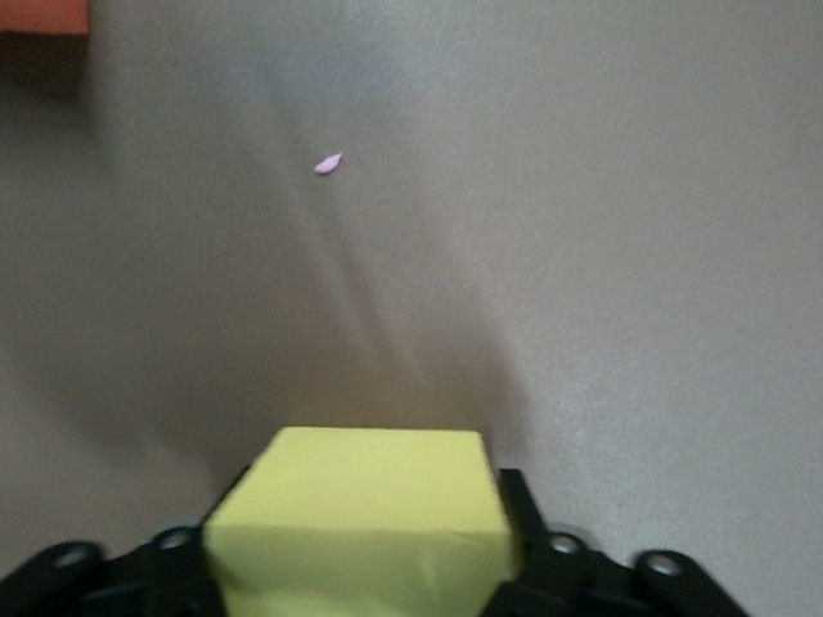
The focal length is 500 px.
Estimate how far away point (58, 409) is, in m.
0.160
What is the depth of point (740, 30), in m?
0.144
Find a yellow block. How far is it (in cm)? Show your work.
Pixel: (347, 521)
Edge pixels: (207, 521), (507, 521)
Size in the image = 507 - 207 = 300 px
Actual size: about 6.5 cm
Depth = focal length * actual size / size in the image = 500 * 6.5 / 300 = 10.8 cm
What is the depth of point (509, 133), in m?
0.148
